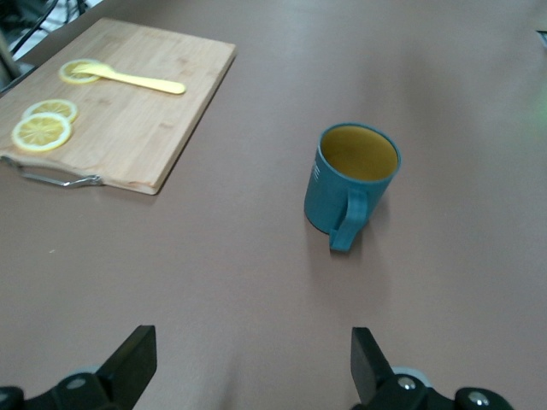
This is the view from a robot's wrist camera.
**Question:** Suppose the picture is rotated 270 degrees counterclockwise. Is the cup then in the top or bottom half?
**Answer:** Bottom

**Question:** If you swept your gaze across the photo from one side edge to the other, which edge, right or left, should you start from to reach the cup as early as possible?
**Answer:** Right

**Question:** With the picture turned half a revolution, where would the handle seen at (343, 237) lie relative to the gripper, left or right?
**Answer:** Left

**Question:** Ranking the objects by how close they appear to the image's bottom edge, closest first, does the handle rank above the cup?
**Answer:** Yes

